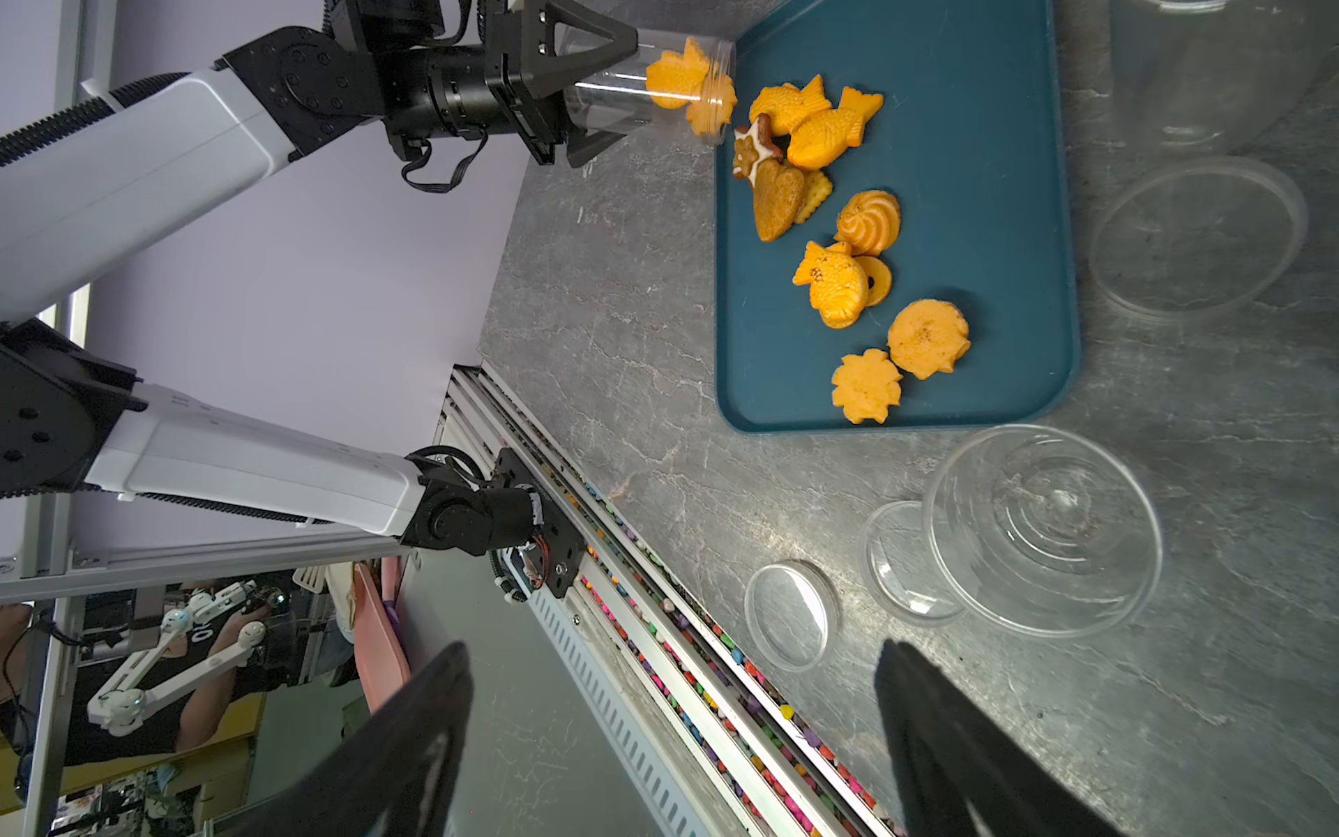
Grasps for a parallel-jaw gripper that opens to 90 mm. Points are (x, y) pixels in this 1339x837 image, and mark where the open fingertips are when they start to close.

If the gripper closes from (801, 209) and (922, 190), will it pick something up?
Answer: No

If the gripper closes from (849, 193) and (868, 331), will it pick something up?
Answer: Yes

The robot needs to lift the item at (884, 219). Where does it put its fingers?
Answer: [[788, 280], [908, 272]]

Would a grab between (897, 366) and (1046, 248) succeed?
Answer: No

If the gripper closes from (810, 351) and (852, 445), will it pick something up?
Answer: No

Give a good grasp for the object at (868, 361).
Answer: [[874, 331], [933, 407]]

